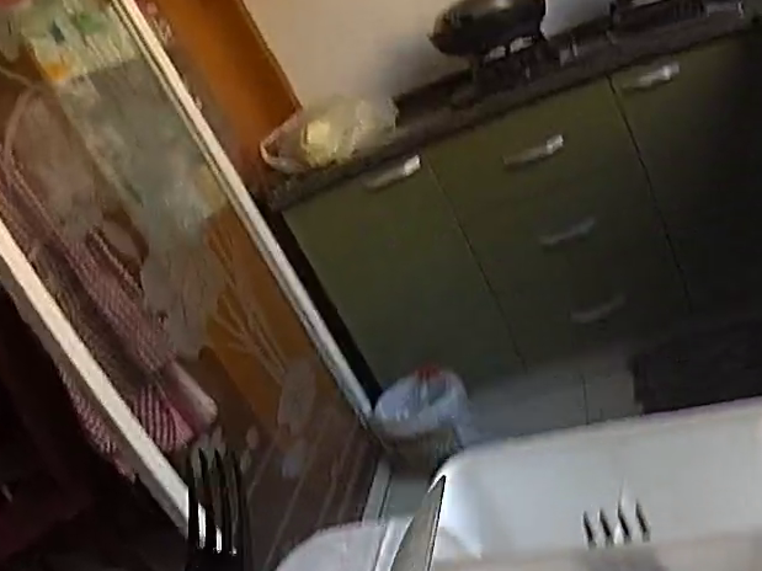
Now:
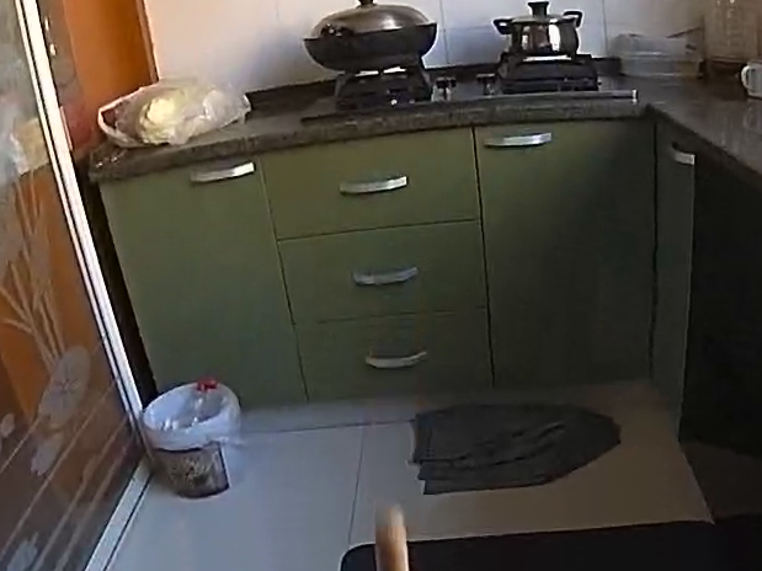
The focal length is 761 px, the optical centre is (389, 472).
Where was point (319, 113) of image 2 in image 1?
[464, 99]
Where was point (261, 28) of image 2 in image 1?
[385, 37]
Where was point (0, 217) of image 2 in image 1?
[199, 257]
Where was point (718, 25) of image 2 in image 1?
out of view
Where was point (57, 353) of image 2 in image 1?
[282, 367]
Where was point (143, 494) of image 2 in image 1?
[389, 485]
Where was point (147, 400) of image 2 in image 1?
[374, 398]
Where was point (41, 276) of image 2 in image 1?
[250, 301]
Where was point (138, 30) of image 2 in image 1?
[269, 67]
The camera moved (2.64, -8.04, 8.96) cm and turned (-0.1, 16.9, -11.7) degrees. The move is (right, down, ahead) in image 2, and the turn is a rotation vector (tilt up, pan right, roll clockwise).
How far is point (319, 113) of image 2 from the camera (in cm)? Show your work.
In image 1: (464, 99)
Lens distortion: too large to triangulate
Depth by eye ≈ 160.8 cm
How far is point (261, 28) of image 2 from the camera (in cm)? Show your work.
In image 1: (385, 37)
Lens distortion: too large to triangulate
Depth by eye ≈ 182.9 cm
